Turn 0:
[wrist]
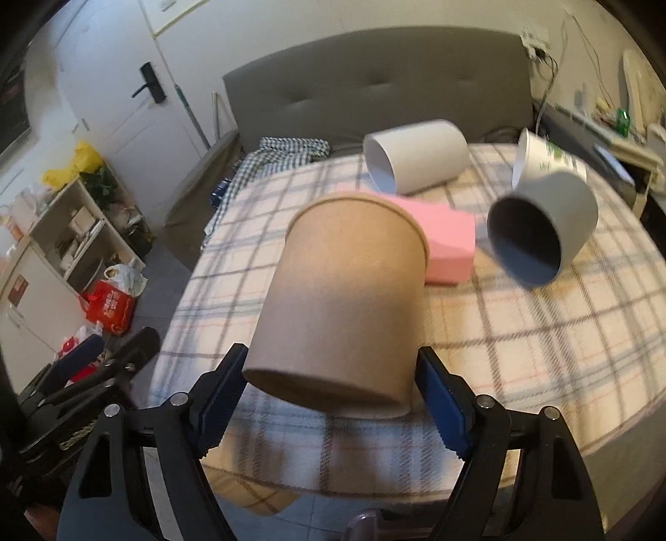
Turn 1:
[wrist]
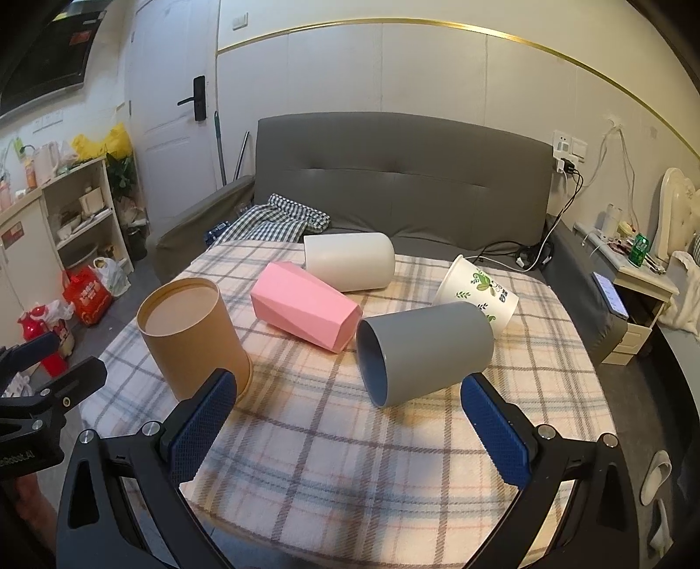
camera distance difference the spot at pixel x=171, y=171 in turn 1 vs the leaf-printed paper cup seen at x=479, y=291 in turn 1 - 39.1 inches
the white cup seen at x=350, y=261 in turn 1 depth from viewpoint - 11.7 inches
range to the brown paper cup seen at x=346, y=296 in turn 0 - 3.7 inches
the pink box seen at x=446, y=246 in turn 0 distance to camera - 5.8 inches
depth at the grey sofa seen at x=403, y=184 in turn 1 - 34.5 inches
